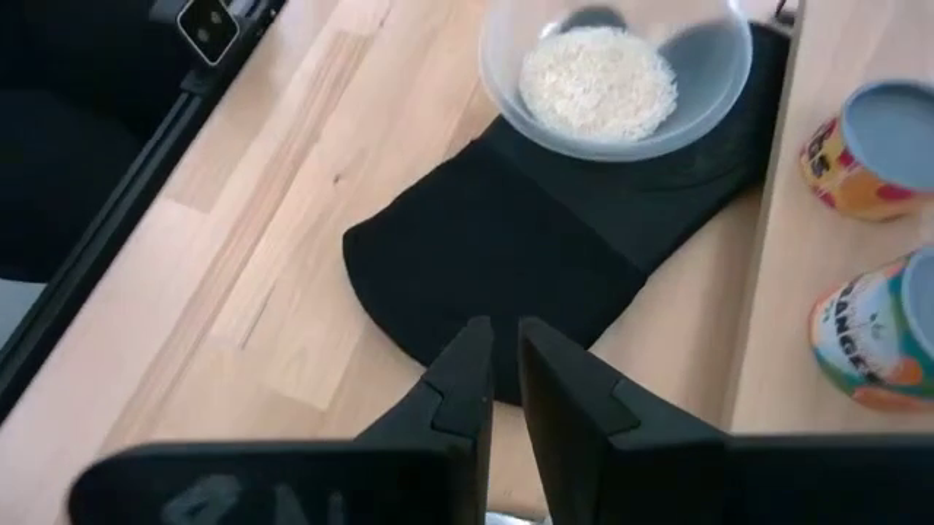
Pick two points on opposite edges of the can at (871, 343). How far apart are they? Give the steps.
Actual size ≈ 6.0 cm
Opposite edges: (871, 271), (871, 406)
Apparent size = 406 - 271 = 135 px
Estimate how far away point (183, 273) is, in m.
0.318
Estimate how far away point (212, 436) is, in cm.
27.8
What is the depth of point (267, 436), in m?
0.275
